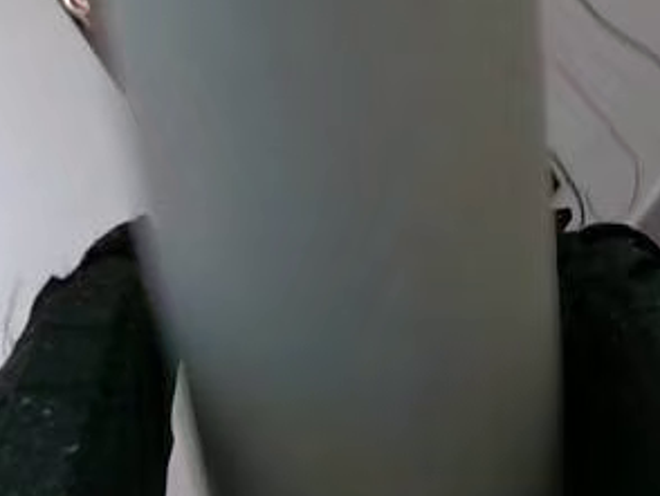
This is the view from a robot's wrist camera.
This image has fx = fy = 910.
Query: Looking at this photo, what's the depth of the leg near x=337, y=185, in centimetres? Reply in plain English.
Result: The camera sees the leg near x=337, y=185 at a depth of 6.6 centimetres.
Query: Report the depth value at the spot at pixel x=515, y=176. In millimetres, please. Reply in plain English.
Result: The distance from the camera to the spot at pixel x=515, y=176 is 70 millimetres.
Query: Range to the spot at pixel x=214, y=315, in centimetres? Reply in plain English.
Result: The spot at pixel x=214, y=315 appears at a camera distance of 7.4 centimetres.
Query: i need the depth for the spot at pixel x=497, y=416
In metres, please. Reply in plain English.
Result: The spot at pixel x=497, y=416 appears at a camera distance of 0.076 metres.
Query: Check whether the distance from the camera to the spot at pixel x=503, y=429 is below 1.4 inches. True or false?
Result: false
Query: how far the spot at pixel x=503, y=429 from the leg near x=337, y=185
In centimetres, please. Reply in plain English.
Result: Straight-line distance, the spot at pixel x=503, y=429 to the leg near x=337, y=185: 2.6 centimetres.
